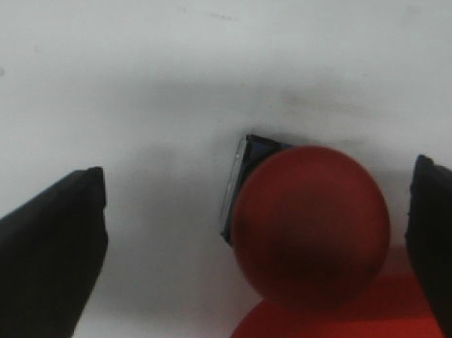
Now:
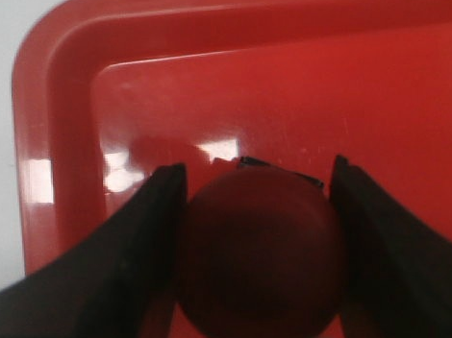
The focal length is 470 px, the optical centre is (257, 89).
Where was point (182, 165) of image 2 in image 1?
on the gripper
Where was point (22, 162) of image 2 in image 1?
out of view
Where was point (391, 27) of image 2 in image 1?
out of view
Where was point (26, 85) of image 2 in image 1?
out of view
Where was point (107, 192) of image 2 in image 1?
out of view
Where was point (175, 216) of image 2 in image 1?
on the gripper
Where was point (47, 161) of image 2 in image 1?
out of view
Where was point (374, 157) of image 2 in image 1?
out of view
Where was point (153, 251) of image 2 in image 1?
on the gripper
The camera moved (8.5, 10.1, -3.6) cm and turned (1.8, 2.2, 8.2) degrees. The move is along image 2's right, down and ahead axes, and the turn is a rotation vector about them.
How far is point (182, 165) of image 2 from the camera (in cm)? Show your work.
Same point in image 1: it moves with the camera, so can't triangulate
Depth ≈ 11.9 cm
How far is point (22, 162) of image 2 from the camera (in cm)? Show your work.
Same point in image 1: out of view, so can't triangulate
Depth ≈ 17.4 cm
